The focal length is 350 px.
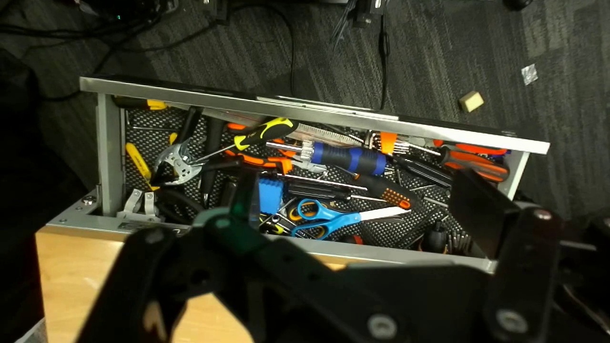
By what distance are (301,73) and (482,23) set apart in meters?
0.692

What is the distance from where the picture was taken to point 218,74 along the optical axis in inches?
48.64

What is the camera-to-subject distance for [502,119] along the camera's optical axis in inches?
55.48

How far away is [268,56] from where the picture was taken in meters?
1.219

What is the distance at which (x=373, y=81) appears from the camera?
1267mm

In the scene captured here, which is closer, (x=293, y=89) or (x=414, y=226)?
(x=414, y=226)

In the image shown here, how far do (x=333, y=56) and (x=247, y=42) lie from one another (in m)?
0.304

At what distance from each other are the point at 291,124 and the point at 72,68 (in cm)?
110.4

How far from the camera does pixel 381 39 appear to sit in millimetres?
1214

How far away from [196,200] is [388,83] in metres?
0.991

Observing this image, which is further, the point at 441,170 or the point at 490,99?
the point at 490,99

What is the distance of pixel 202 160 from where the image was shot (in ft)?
1.721

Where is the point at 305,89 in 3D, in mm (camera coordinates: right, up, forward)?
(0, 301, 1264)

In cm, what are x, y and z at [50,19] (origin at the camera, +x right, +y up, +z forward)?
(-83.6, 50.4, 114.7)

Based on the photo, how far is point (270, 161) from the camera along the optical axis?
53.1 centimetres

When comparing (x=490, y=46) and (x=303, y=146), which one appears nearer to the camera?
(x=303, y=146)

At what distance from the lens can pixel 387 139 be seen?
1.744 feet

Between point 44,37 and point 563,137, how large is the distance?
1976 millimetres

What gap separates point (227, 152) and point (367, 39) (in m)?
0.886

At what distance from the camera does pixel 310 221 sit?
59.5 centimetres

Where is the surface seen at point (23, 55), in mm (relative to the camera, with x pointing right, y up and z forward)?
(-954, 399, 1183)
